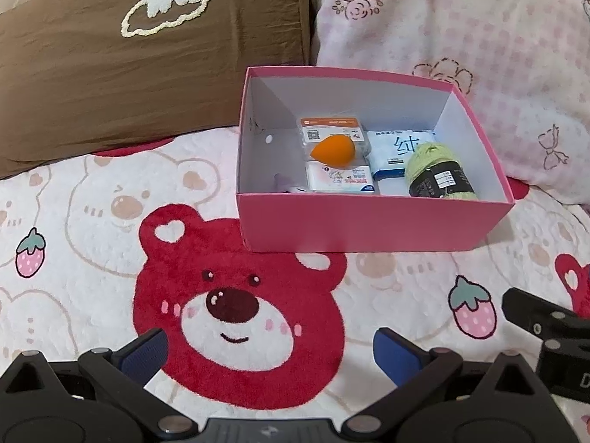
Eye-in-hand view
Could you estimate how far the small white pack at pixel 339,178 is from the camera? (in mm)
366 millimeters
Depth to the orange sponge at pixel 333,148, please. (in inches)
14 inches
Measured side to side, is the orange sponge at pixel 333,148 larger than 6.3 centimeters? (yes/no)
No
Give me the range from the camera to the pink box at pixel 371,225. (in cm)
29 centimeters
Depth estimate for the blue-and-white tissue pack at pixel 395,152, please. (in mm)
383 millimeters
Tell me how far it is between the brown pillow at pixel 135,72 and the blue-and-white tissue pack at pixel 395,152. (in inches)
14 inches
